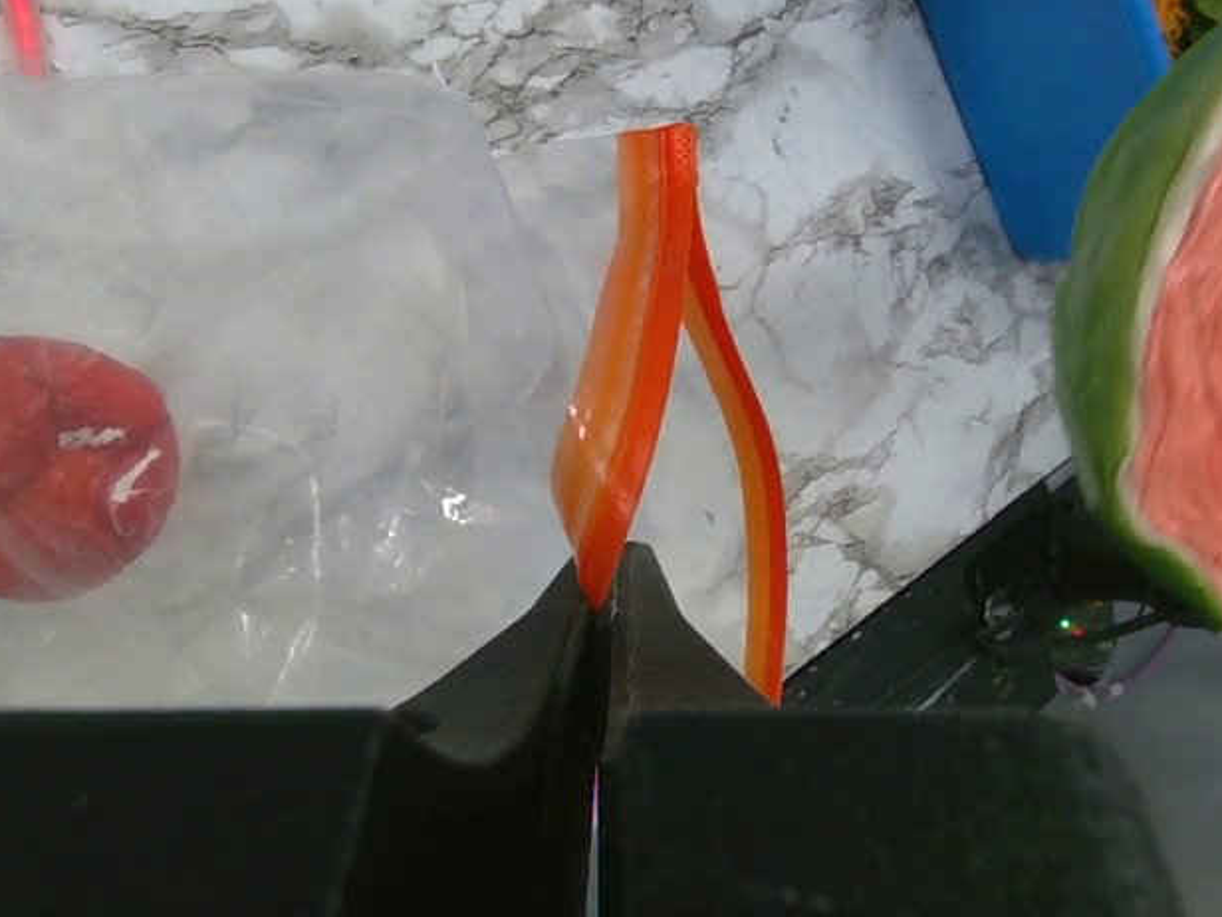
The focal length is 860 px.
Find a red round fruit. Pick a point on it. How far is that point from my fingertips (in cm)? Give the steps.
Where the fingertips would meet: at (608, 559), depth ≈ 14.9 cm
Red round fruit: at (32, 459), depth ≈ 24.4 cm
Forward = object depth - fingertip depth = 24.4 - 14.9 = 9.5 cm
Right of the fingertips ≈ -17.0 cm
Down from the fingertips ≈ -1.6 cm
Distance = sqrt(forward^2 + right^2 + down^2) = sqrt(9.5^2 + (-17.0)^2 + (-1.6)^2) = 19.5 cm
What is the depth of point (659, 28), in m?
0.401
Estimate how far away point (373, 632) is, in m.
0.309
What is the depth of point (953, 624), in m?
0.498
